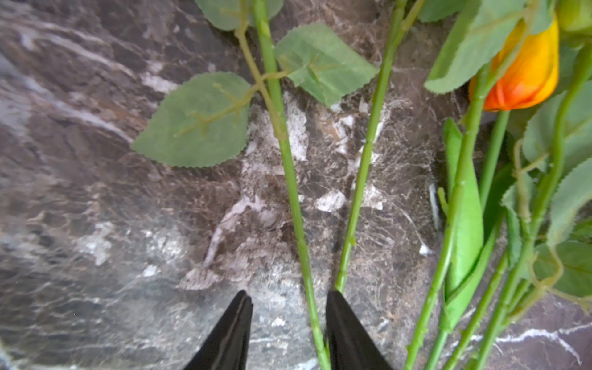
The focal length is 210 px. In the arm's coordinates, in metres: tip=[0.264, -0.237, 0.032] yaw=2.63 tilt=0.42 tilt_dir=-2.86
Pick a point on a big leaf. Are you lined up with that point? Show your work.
Big leaf: pixel (210, 95)
Going straight down, the gripper lands at: (277, 274)
Gap right in the image ≈ -0.030 m
Gap up in the image ≈ 0.085 m
Image right, in the arm's axes = (cos(yaw), sin(yaw)) = (cos(2.63), sin(2.63)) = (-0.872, 0.490)
Image up, in the arm's axes = (-sin(yaw), cos(yaw)) = (-0.490, -0.872)
Move = gap right * image right + gap up * image up = -0.030 * (-0.872, 0.490) + 0.085 * (-0.490, -0.872) = (-0.015, -0.089) m
Goal = tip + move = (0.264, -0.237) + (-0.015, -0.089) = (0.249, -0.326) m
Distance to move = sqrt((-0.015)^2 + (-0.089)^2) = 0.090 m
Lined up (within 0.02 m)? 0.090 >= 0.02, so no
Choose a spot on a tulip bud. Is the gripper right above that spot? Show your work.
Tulip bud: pixel (527, 84)
Going straight down, the gripper lands at: (277, 274)
Gap right in the image ≈ 0.113 m
Gap up in the image ≈ 0.093 m
Image right, in the arm's axes = (cos(yaw), sin(yaw)) = (cos(2.63), sin(2.63)) = (-0.872, 0.490)
Image up, in the arm's axes = (-sin(yaw), cos(yaw)) = (-0.490, -0.872)
Move = gap right * image right + gap up * image up = 0.113 * (-0.872, 0.490) + 0.093 * (-0.490, -0.872) = (-0.144, -0.026) m
Goal = tip + move = (0.264, -0.237) + (-0.144, -0.026) = (0.120, -0.263) m
Distance to move = sqrt((-0.144)^2 + (-0.026)^2) = 0.146 m
Lined up (within 0.02 m)? 0.146 >= 0.02, so no
